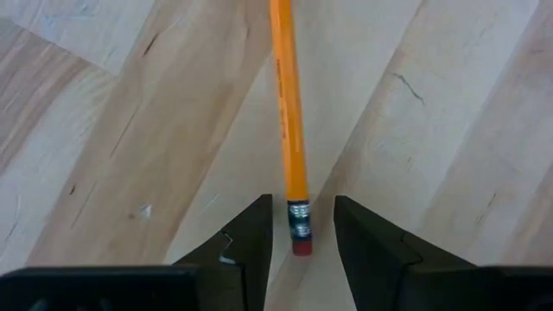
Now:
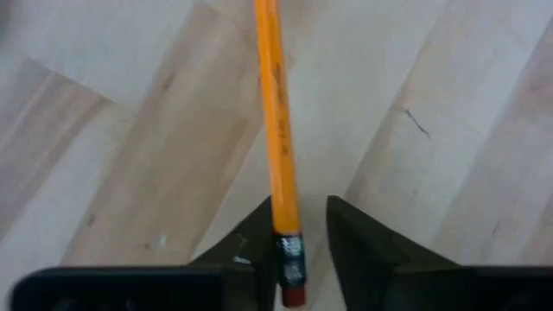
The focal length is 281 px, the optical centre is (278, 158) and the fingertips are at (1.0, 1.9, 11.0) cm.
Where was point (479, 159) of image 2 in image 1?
[476, 128]
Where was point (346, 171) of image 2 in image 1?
[338, 139]
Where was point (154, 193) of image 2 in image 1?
[138, 161]
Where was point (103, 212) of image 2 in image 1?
[85, 180]
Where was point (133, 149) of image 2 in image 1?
[115, 113]
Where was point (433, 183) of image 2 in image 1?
[428, 151]
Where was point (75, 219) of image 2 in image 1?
[57, 187]
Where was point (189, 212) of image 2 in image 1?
[174, 181]
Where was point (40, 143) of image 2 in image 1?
[16, 106]
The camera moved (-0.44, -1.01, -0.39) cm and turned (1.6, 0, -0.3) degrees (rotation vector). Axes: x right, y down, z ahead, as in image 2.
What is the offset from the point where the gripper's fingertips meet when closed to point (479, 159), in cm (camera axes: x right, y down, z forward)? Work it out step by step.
In image 1: (476, 128)
Lens distortion: small
With the camera's turn undone = (476, 128) rotated by (-1.6, 0, 0.3) degrees = (476, 137)
Shift in y = 137 - 159 = -22 px
Pixels from centre = 137 - 158 = -21 px
Depth = (focal length * move down - pixels from centre * move ahead) / shift = (281 * (-1.01) - (-21) * (-0.39)) / (-22) = (-283.81 - 8.19) / (-22) = -292 / (-22) = 13.3 cm
Right of the camera: about 9.7 cm
Down from the camera: about 0.1 cm
Offset = (right, down, depth) - fingertips = (9.7, 0.1, 13.3) - (1.0, 1.9, 11.0) = (8.7, -1.8, 2.3) cm
Would the fingertips close on that exact spot? no
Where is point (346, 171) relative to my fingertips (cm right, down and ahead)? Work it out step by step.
In image 1: (338, 139)
Lens distortion: small
With the camera's turn undone = (338, 139) rotated by (-1.6, 0, 0.3) degrees = (338, 147)
Shift in y = 147 - 171 = -24 px
Pixels from centre = 147 - 158 = -11 px
Depth = (focal length * move down - pixels from centre * move ahead) / shift = (281 * (-1.01) - (-11) * (-0.39)) / (-24) = (-283.81 - 4.29) / (-24) = -288.1 / (-24) = 12.0 cm
Right of the camera = (x - centre x) * depth / focal length = (346 - 278) * 12.0 / 281 = 2.9 cm
Down from the camera = (y - centre y) * depth / focal length = (171 - 158) * 12.0 / 281 = 0.6 cm
Offset = (right, down, depth) - fingertips = (2.9, 0.6, 12.0) - (1.0, 1.9, 11.0) = (1.9, -1.3, 1.0) cm
Would the fingertips close on that exact spot? maybe
